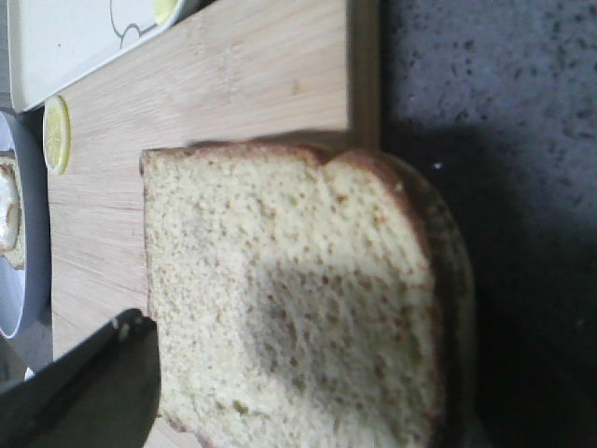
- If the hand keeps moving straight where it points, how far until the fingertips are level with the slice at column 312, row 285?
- 1.4cm
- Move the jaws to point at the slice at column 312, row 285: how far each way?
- right by 0.1cm / up by 0.7cm
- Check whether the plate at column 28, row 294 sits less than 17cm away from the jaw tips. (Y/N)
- N
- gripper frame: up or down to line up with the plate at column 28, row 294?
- down
